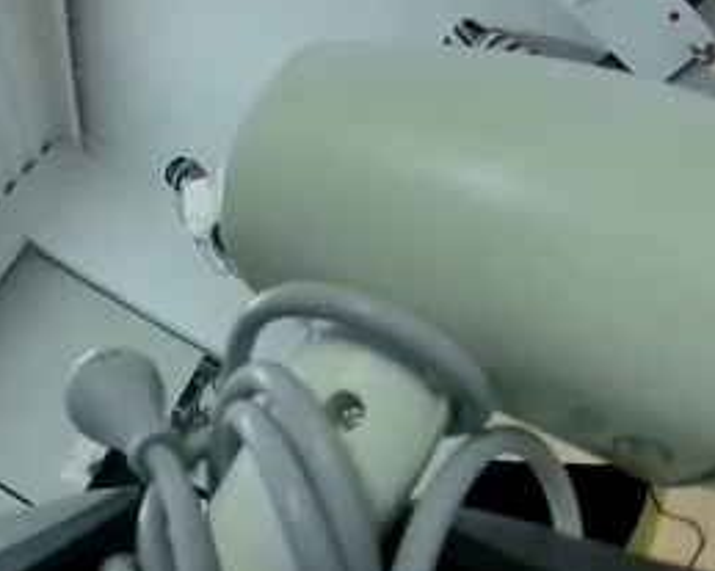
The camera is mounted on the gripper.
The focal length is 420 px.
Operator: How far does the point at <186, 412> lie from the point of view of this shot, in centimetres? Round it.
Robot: around 292 centimetres
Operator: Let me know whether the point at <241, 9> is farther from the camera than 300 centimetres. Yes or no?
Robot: no
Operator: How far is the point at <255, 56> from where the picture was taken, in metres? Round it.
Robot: around 1.99 metres
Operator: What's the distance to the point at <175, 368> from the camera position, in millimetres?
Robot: around 2986 millimetres
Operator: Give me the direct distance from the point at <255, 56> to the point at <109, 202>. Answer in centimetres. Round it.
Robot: around 182 centimetres
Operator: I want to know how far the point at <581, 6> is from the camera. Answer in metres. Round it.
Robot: around 1.14 metres
